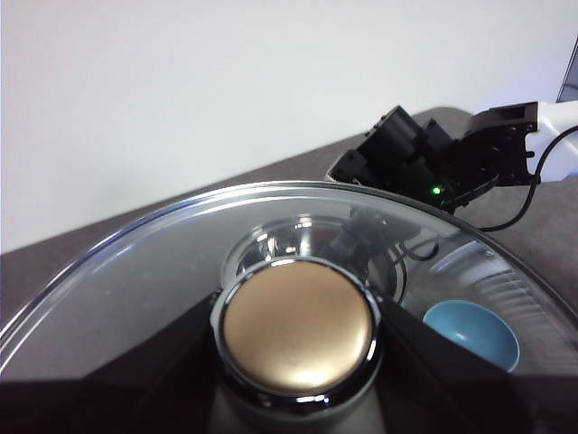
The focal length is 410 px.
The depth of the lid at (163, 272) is 19.5 cm.
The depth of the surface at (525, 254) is 71.8 cm.
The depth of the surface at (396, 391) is 10.0 cm.
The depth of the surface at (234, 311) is 10.1 cm.
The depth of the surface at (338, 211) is 21.4 cm.
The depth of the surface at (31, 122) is 69.2 cm.
